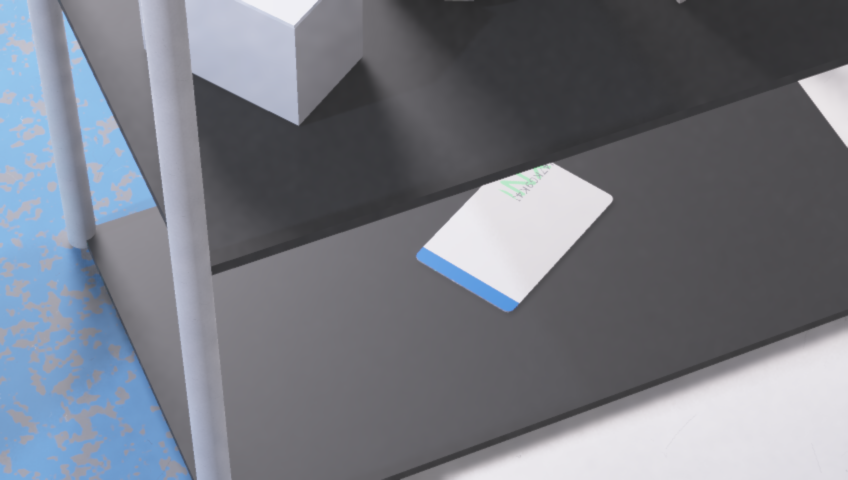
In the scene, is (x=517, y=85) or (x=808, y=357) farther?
(x=808, y=357)

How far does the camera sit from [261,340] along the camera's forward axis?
1.003 m

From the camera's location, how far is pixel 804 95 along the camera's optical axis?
3.614ft

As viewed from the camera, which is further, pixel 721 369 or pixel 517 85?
pixel 721 369

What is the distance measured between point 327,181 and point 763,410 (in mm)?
264

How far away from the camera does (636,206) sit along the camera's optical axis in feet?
3.462

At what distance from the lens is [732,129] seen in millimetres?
1087

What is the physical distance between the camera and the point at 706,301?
102.0cm

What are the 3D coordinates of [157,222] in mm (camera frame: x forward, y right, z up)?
(1045, -124, 8)

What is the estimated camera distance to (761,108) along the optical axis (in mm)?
1096

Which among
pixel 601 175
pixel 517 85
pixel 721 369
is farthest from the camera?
pixel 601 175

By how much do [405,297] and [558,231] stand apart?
0.265 feet

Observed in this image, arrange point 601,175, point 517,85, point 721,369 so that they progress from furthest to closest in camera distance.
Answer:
point 601,175 > point 721,369 > point 517,85

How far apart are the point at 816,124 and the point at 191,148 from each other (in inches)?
17.32

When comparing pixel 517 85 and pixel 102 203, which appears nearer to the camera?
pixel 517 85

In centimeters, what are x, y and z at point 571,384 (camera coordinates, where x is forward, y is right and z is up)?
(99.0, 6.5, -6.4)

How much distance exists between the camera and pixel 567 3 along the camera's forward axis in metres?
0.888

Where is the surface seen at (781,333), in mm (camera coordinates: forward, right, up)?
(1009, 160, -42)

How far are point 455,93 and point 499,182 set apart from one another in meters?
0.209

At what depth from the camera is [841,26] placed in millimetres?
882

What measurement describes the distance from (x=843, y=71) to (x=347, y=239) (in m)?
0.270

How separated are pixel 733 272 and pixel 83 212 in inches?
11.74

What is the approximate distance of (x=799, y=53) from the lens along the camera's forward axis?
872 millimetres
